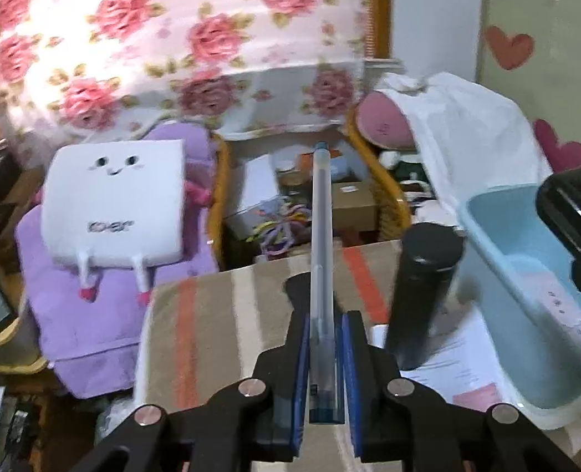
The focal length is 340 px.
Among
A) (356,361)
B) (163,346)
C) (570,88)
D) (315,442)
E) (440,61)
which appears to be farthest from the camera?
(440,61)

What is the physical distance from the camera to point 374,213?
3.113 feet

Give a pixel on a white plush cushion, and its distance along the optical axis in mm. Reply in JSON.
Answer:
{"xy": [112, 208], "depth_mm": 685}

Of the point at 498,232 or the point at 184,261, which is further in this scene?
the point at 184,261

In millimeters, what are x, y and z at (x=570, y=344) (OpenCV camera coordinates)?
(272, 110, 239)

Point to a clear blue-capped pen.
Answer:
[321, 247]

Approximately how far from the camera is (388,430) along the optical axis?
0.07m

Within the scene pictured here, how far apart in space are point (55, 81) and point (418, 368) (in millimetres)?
1208

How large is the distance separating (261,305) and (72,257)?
47.8 cm

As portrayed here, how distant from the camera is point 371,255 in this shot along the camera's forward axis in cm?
60.0

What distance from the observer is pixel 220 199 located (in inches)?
31.46

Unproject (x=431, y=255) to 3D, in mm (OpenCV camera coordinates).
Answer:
(131, 19, 300)

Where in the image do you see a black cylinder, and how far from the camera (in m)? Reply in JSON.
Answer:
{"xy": [423, 292], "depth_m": 0.320}

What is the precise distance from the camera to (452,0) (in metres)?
0.91

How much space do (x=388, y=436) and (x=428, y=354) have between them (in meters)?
0.42

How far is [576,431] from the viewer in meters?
0.28

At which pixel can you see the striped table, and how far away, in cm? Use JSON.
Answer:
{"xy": [218, 347], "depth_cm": 47.1}

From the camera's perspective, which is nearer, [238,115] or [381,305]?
[381,305]

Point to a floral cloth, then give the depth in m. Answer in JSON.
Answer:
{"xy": [184, 14], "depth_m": 0.812}

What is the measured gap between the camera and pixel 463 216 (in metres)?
0.41

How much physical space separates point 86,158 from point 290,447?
83.6cm

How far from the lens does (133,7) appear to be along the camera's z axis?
759 millimetres
